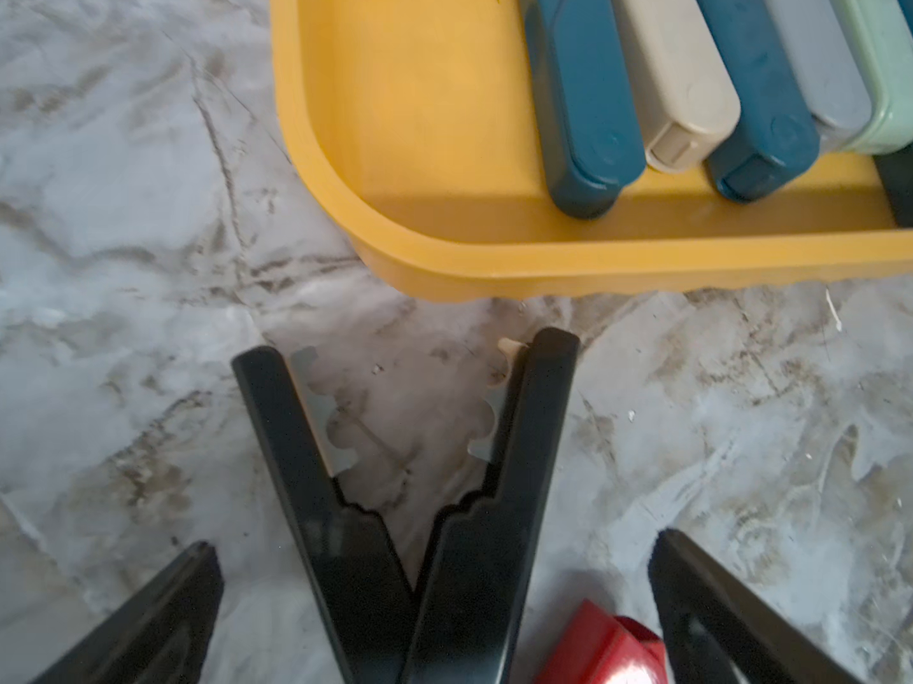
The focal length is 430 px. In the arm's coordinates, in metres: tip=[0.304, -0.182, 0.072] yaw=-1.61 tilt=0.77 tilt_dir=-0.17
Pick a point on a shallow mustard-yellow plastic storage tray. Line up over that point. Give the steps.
Shallow mustard-yellow plastic storage tray: pixel (406, 115)
Spot straight below the gripper: (406, 522)
Offset right in the picture ≈ -0.002 m
Offset up in the picture ≈ 0.154 m
Picture right, in the arm's axes = (cos(yaw), sin(yaw)) = (cos(-1.61), sin(-1.61)) = (-0.039, -0.999)
Picture up, in the arm's axes = (-sin(yaw), cos(yaw)) = (0.999, -0.039)
Move = offset right * picture right + offset up * picture up = -0.002 * (-0.039, -0.999) + 0.154 * (0.999, -0.039) = (0.154, -0.004) m
Goal = tip + move = (0.304, -0.182) + (0.154, -0.004) = (0.458, -0.186) m
Distance to move = sqrt(0.154^2 + (-0.004)^2) = 0.154 m
Lined up before moving (within 0.02 m)? 0.154 >= 0.02, so no
